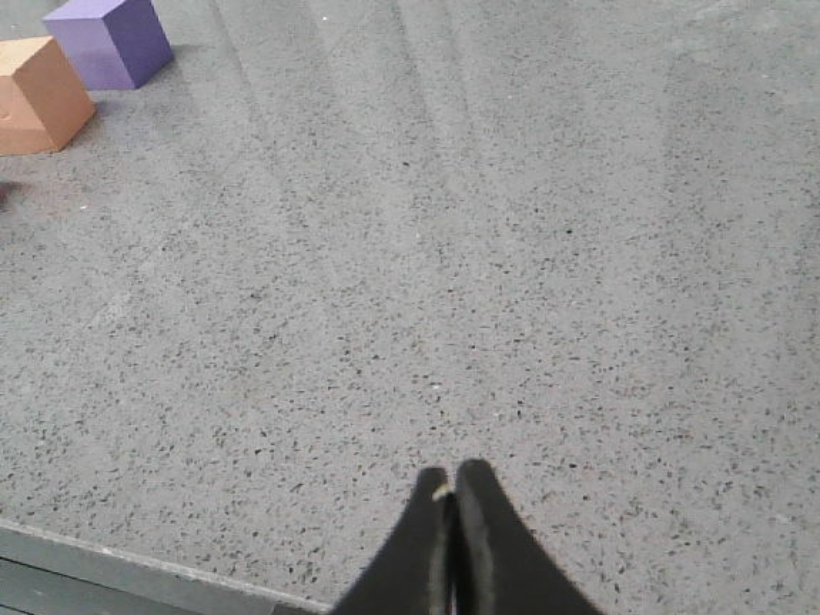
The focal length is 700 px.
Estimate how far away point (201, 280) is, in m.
0.388
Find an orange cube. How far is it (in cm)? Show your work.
Location: (46, 106)
Opposite edges: (47, 37), (47, 150)
Size in pixels = 150 - 37 = 113 px
Actual size: about 7.9 cm
Distance = focal length * actual size / size in pixels = 700 * 7.9 / 113 = 48.9 cm
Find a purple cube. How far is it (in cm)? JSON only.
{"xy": [111, 39], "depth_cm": 55.7}
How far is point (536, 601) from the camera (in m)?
0.074
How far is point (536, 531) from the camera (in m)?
0.254
